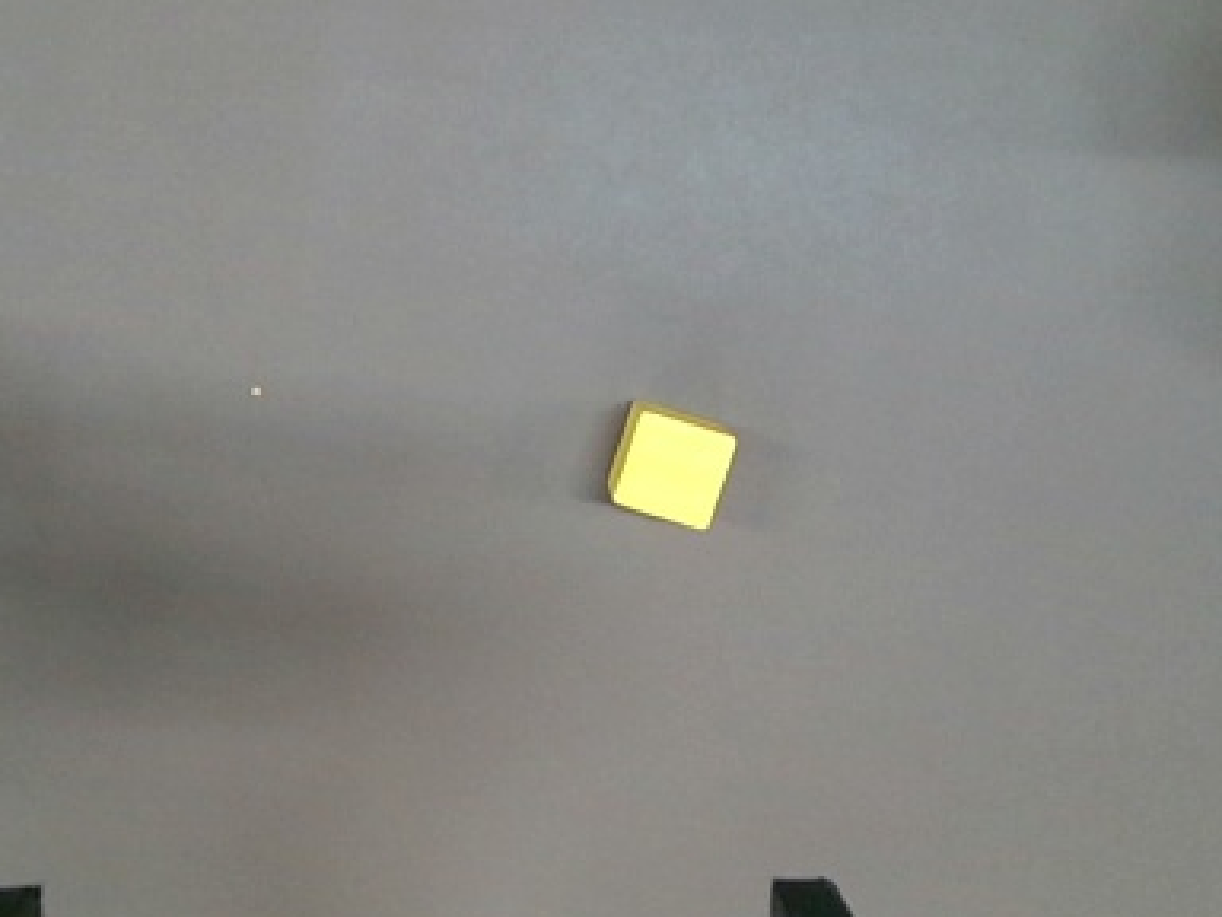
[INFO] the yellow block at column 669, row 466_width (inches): 2.2
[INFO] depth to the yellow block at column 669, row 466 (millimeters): 608
